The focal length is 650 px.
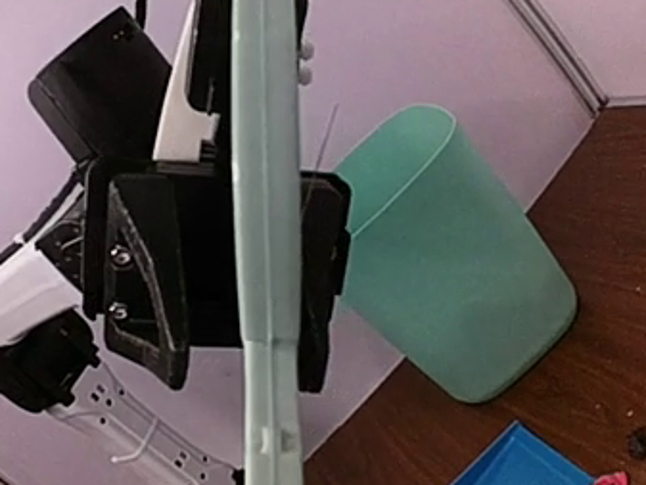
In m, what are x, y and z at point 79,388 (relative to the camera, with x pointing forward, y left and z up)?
(0.556, 0.219, -0.136)

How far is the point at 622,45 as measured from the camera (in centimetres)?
82.7

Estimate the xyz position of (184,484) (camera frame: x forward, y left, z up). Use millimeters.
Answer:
(590, 128, -234)

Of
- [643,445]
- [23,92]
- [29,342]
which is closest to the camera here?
[643,445]

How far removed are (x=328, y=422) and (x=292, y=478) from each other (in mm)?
801

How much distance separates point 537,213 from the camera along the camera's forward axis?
872mm

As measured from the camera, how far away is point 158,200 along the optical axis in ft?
0.704

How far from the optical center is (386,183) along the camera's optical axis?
776 mm

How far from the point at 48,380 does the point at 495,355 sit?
1.413 ft

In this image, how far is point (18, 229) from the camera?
0.724 m

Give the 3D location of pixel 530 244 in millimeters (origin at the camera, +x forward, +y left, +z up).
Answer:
(632, -207, -4)

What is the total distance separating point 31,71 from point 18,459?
502 mm

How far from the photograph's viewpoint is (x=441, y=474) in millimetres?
650

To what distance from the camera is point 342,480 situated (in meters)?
0.757

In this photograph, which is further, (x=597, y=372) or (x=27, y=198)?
(x=27, y=198)

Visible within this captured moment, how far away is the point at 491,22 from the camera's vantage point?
0.916m

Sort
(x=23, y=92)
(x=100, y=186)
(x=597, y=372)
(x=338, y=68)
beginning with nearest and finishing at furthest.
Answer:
(x=100, y=186) < (x=597, y=372) < (x=23, y=92) < (x=338, y=68)

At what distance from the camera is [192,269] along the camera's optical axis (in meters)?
0.241

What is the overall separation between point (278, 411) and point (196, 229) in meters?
0.148

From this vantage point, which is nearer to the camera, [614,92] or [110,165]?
[110,165]

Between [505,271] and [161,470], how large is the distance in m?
0.378

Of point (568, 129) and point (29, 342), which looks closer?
point (29, 342)

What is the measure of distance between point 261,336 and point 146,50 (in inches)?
9.30
